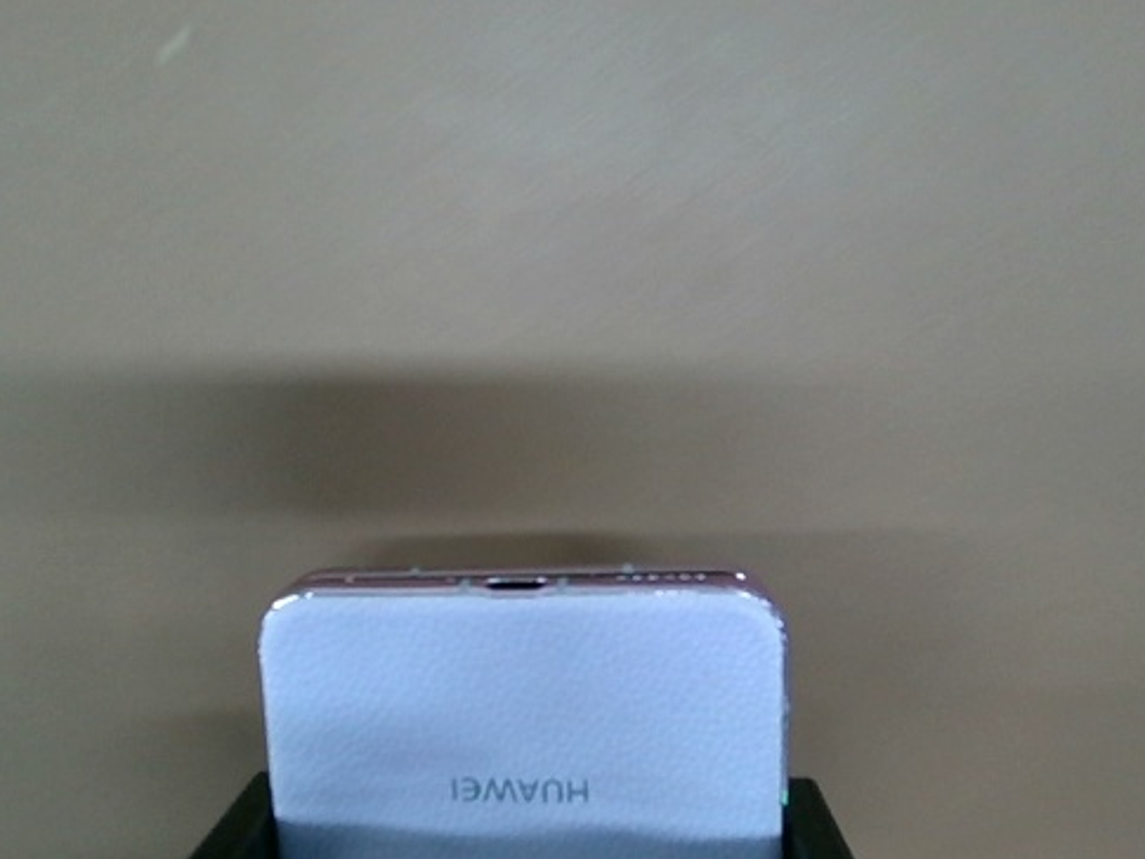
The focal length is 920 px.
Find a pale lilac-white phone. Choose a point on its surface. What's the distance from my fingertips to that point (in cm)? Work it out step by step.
Where the fingertips would meet: pixel (535, 806), depth: about 16.4 cm
Pale lilac-white phone: pixel (530, 763), depth: about 12.6 cm
Forward = object depth - fingertip depth = 12.6 - 16.4 = -3.8 cm
Right of the fingertips: about 0.2 cm
Down from the fingertips: about -2.1 cm
Total distance = sqrt(forward^2 + right^2 + down^2) = sqrt((-3.8)^2 + 0.2^2 + (-2.1)^2) = 4.3 cm
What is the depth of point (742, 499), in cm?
19.2
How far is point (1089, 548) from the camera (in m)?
0.201
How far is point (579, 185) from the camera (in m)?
0.177
